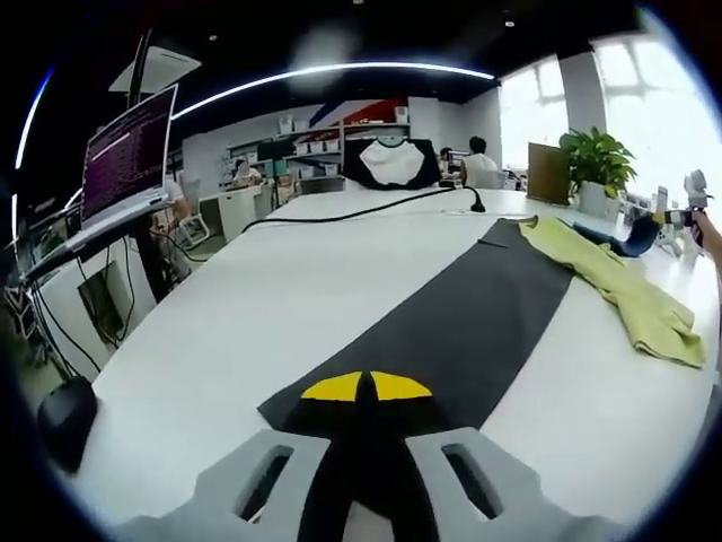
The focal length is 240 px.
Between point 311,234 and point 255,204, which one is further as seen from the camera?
point 255,204

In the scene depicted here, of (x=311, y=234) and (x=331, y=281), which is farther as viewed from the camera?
(x=311, y=234)

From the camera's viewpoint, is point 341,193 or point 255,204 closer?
point 341,193

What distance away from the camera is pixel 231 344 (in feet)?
0.48

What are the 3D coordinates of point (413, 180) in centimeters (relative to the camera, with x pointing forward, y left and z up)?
(102.6, -20.4, 40.5)

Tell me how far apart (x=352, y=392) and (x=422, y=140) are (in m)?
1.25

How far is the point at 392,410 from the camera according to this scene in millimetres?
75

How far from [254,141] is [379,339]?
5.88 meters

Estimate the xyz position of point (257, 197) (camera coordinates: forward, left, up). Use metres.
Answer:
(3.291, 1.731, 1.109)

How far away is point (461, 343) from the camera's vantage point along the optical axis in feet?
0.46

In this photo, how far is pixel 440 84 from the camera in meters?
3.62

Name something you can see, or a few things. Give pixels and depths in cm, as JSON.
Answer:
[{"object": "dark template", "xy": [452, 328], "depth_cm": 15.4}]

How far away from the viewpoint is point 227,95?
3159 millimetres

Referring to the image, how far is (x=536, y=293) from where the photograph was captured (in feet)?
0.60

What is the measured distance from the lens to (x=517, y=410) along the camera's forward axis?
0.09m

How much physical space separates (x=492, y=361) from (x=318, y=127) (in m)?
5.58

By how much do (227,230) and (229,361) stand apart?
11.263 ft

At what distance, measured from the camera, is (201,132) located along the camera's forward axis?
4.21 meters
